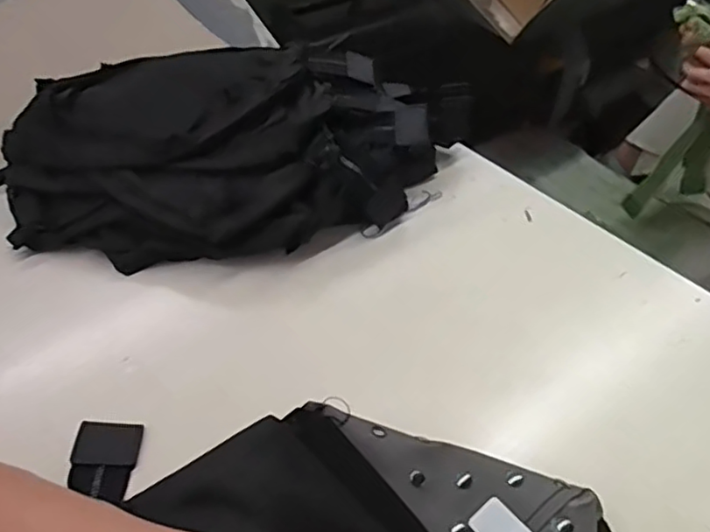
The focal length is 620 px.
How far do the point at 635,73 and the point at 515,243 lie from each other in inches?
46.77

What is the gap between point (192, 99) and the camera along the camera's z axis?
1.630ft

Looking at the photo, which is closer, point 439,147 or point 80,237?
point 80,237

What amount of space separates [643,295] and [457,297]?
0.430 ft

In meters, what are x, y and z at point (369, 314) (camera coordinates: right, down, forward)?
(0.010, 0.034, 0.440)

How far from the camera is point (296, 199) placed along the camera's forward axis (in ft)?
1.516

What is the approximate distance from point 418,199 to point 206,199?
0.591 feet

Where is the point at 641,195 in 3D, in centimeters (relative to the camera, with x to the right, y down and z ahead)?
(47.2, -11.7, 106.3)

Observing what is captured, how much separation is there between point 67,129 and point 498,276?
35.0cm

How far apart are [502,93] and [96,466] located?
111.1cm

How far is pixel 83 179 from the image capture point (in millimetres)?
463

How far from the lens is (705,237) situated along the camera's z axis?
104.6cm

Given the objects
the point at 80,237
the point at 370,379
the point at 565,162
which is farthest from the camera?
the point at 565,162

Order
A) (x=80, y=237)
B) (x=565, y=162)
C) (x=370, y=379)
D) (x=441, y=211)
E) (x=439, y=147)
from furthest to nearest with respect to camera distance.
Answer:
(x=565, y=162) > (x=439, y=147) > (x=441, y=211) > (x=80, y=237) > (x=370, y=379)

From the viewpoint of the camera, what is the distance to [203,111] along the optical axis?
49.3 cm

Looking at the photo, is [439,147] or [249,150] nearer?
[249,150]

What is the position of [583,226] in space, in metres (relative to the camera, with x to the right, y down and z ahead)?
(0.184, -0.032, 0.517)

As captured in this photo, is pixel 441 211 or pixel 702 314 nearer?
pixel 702 314

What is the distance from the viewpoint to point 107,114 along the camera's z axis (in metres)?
0.499

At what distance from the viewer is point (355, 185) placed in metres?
0.483

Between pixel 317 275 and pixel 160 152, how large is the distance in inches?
6.01

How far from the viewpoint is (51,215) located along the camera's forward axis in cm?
45.7

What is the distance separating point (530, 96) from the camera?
127.9 centimetres
